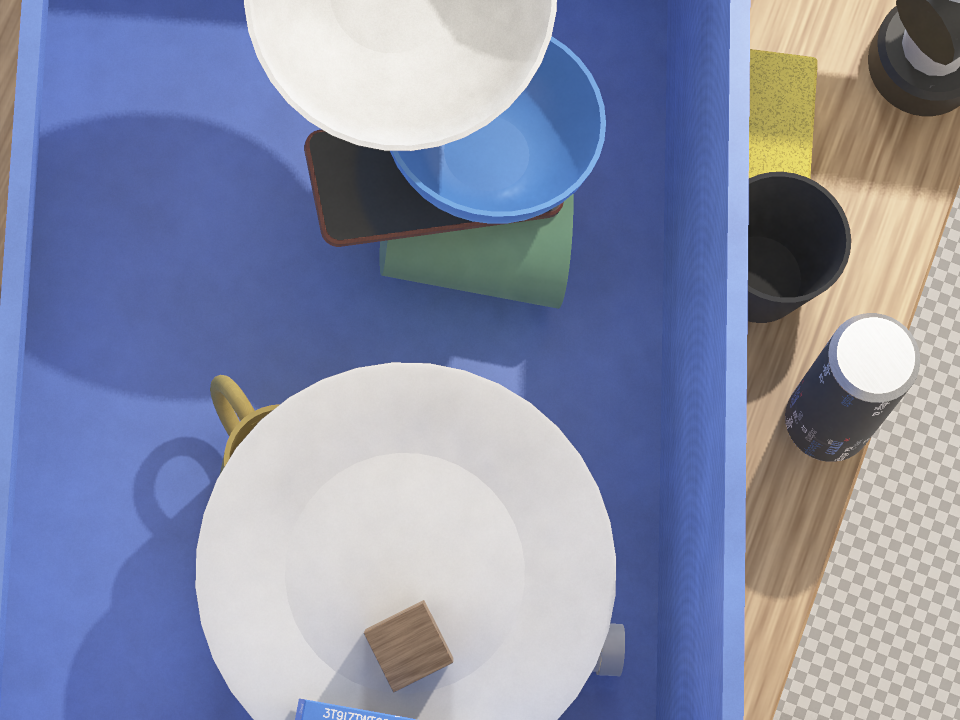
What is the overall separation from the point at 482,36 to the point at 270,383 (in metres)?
0.250

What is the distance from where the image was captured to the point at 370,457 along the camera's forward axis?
212.3 cm

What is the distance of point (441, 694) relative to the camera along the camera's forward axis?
211.6cm

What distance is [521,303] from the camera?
227.1 cm

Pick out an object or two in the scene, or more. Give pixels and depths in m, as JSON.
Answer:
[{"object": "can", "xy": [852, 387], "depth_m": 2.143}, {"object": "cup", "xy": [792, 243], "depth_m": 2.293}]

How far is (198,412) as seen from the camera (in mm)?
2228

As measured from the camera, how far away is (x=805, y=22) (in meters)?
2.351

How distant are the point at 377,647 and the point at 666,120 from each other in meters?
0.419

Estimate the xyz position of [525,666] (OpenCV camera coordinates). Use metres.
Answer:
(0.025, 0.171, 2.116)

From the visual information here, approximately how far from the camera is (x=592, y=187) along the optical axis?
7.542ft

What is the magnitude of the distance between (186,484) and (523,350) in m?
0.217

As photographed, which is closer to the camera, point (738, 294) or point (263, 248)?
point (738, 294)

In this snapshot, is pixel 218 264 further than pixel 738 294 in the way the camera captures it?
Yes

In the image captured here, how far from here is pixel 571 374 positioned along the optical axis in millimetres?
2262

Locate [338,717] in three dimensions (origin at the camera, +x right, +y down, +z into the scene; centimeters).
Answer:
(-7.5, 18.8, 200.3)

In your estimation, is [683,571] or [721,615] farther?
[683,571]

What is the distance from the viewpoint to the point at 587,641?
211.3cm

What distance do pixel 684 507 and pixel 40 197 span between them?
429 millimetres
